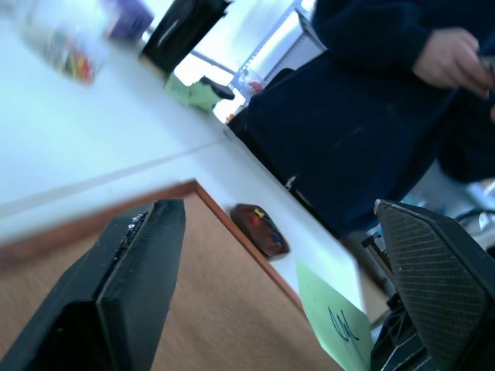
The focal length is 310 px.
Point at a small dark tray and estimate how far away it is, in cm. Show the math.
Pixel: (260, 229)
Edge pixels: (238, 204), (283, 254)
Size in the image = √((283 - 238)² + (254 - 204)²) = 67 px
Actual size ≈ 9.5 cm
Depth = focal length × actual size / size in the image = 310 × 9.5 / 67 = 44.0 cm
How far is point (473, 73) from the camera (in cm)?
54.5
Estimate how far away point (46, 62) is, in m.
0.320
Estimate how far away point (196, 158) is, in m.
0.458
